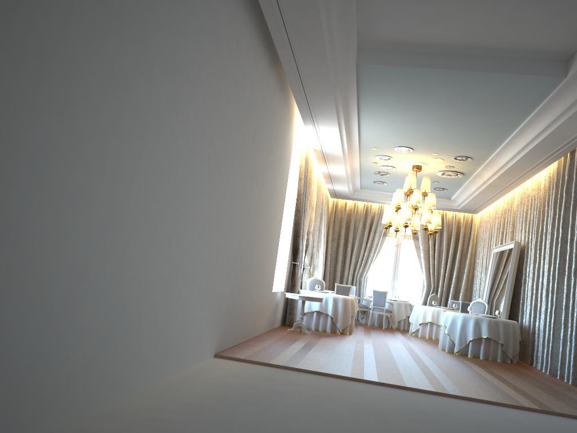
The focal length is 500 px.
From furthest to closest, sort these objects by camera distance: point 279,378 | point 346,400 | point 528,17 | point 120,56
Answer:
point 528,17, point 279,378, point 346,400, point 120,56

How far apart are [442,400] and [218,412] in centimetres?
286

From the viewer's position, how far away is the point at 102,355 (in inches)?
138

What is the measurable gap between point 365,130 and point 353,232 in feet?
24.2

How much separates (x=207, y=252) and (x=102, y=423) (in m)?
2.46

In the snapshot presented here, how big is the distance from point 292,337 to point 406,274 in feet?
50.8

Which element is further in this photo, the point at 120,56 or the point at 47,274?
the point at 120,56

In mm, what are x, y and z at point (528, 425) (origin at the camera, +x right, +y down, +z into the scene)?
(2367, 2061, 4934)

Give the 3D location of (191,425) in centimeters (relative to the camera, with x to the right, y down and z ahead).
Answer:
(-67, 145, 347)

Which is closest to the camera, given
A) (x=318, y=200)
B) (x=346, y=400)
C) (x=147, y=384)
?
(x=147, y=384)

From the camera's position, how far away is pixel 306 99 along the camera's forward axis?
8.40 metres

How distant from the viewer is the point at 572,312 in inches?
335

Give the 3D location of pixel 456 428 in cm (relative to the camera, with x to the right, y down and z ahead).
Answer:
(149, 188, 443)

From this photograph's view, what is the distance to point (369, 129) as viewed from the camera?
1032 cm

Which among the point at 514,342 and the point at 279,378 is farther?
the point at 514,342

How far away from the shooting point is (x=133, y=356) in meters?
3.99

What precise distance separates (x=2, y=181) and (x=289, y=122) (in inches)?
291

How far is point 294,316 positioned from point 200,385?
22.1 feet

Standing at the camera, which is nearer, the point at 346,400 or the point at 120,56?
the point at 120,56

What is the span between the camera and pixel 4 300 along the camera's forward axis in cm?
248

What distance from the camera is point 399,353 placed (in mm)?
9116

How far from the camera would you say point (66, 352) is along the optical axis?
3063 millimetres

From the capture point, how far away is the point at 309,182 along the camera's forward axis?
39.8ft
